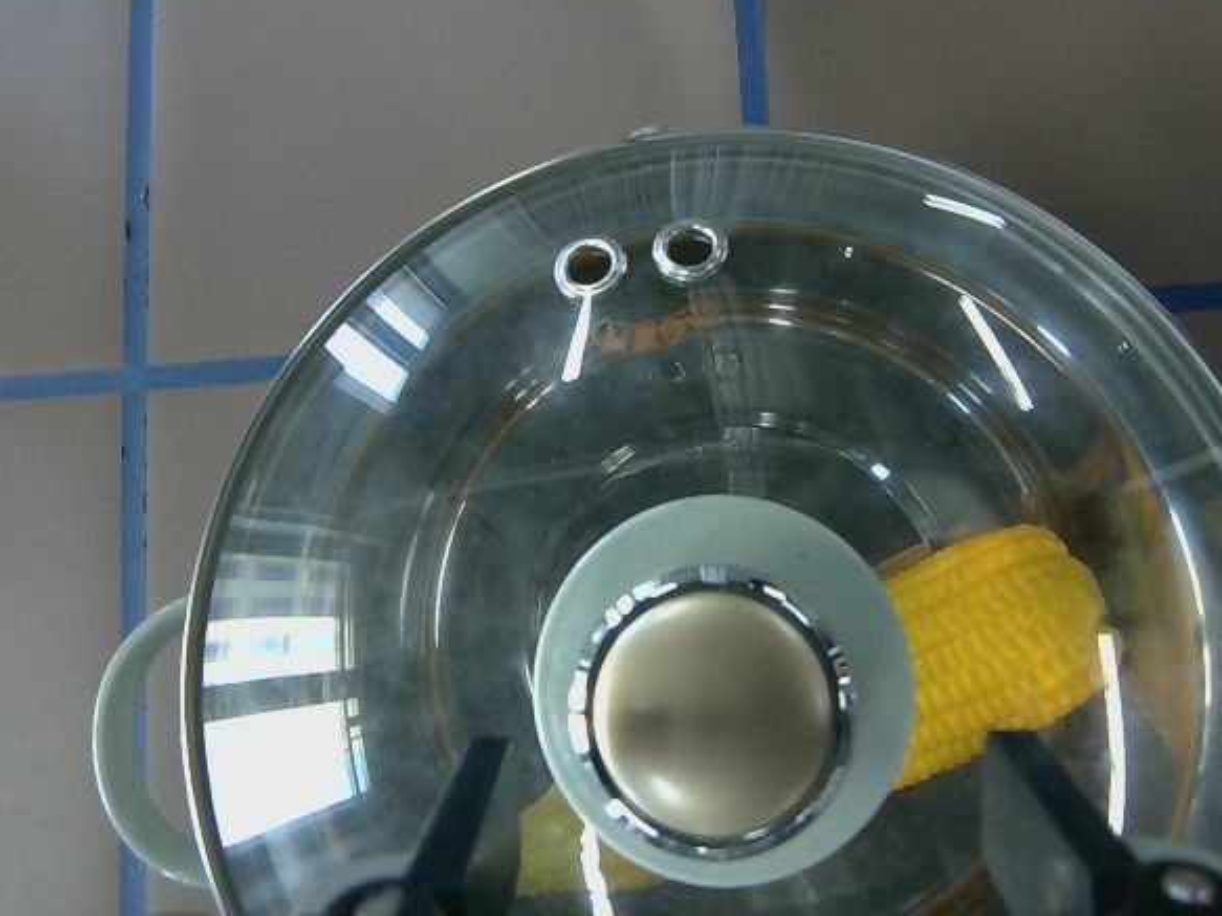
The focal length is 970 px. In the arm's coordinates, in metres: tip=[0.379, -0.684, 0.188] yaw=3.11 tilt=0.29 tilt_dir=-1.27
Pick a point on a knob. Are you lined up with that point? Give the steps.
Knob: at (717, 707)
Spot straight below the gripper: (747, 770)
Error right in the image: about -0.003 m
Error up in the image: about 0.011 m
Image right, in the arm's axes = (cos(yaw), sin(yaw)) = (cos(3.11), sin(3.11)) = (-1.000, 0.032)
Image up, in the arm's axes = (-sin(yaw), cos(yaw)) = (-0.032, -1.000)
Move = error right * image right + error up * image up = -0.003 * (-1.000, 0.032) + 0.011 * (-0.032, -1.000) = (0.003, -0.011) m
Goal = tip + move = (0.379, -0.684) + (0.003, -0.011) = (0.382, -0.695) m
Length of the move = sqrt(0.003^2 + (-0.011)^2) = 0.011 m
Lined up (within 0.02 m)? 0.011 < 0.02, so yes
